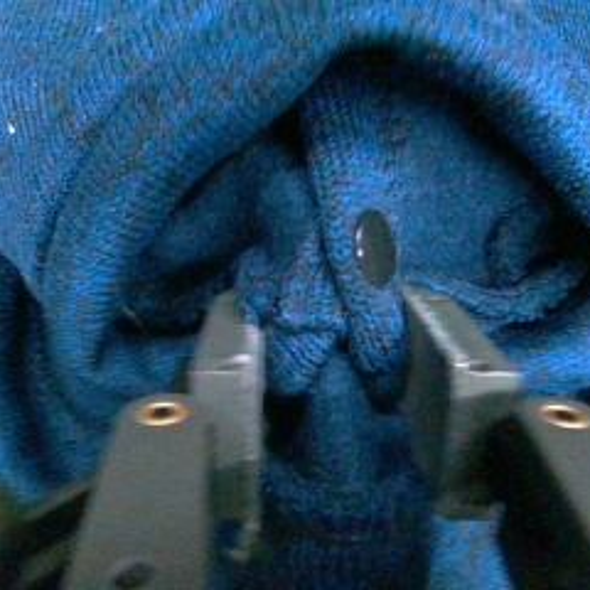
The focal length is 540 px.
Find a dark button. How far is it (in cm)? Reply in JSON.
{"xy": [374, 247], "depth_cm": 9.1}
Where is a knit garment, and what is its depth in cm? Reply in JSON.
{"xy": [133, 148], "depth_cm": 8.3}
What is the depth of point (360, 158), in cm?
9.0
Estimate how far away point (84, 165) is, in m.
0.09
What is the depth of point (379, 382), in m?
0.09
